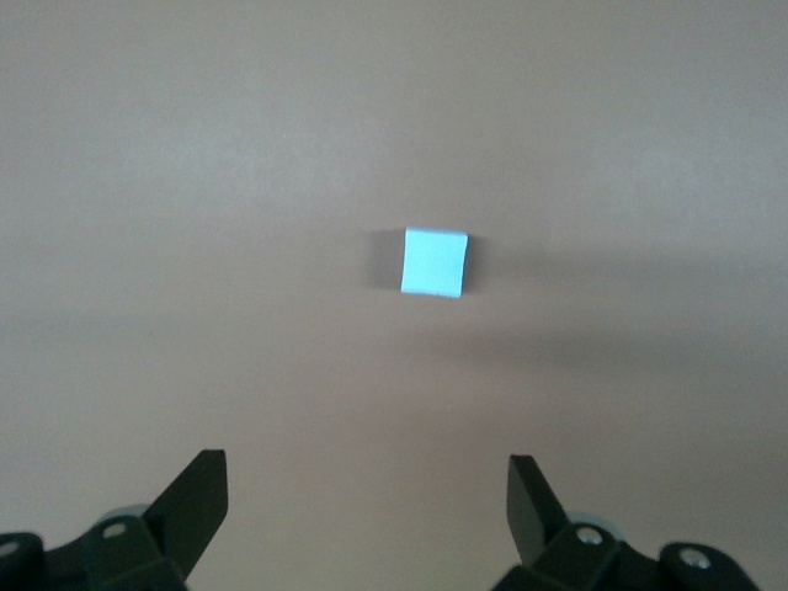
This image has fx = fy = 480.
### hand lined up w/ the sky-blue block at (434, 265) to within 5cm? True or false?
false

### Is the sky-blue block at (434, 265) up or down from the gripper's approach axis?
Up.

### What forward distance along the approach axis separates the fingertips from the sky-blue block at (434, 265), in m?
0.303m forward.

